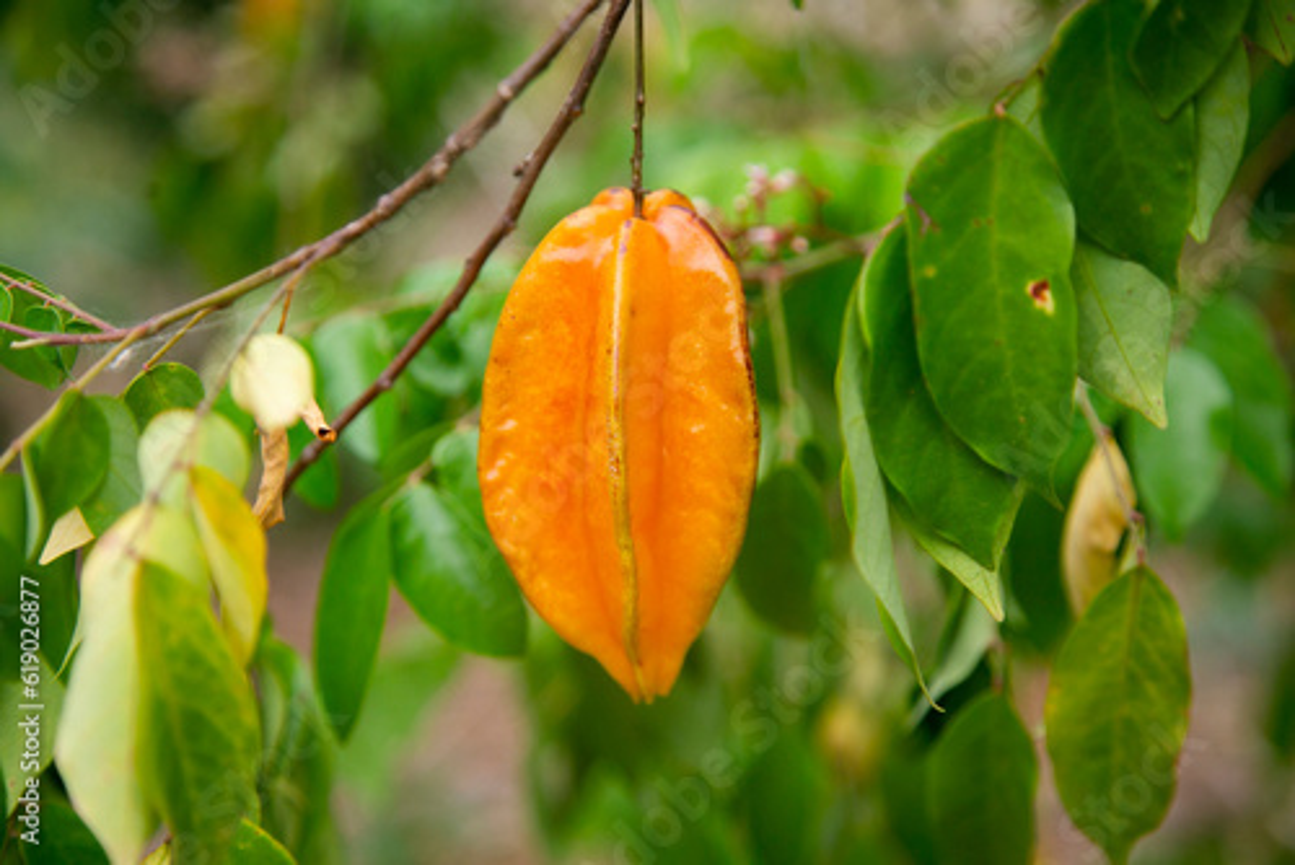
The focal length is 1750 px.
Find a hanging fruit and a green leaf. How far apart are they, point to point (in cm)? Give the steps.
Hanging fruit: at (620, 433), depth ≈ 36.7 cm
Green leaf: at (868, 490), depth ≈ 37.1 cm
Gap across the image ≈ 5.4 cm
Depth gap = 37.1 − 36.7 = 0.4 cm
Total distance = √(gap across the image² + depth gap²) = √(5.4² + 0.4²) = 5.4 cm
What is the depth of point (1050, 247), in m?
0.365
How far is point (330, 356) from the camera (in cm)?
51.3
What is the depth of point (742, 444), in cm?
37.2
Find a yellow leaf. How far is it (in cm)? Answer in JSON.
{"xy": [231, 558], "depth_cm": 32.9}
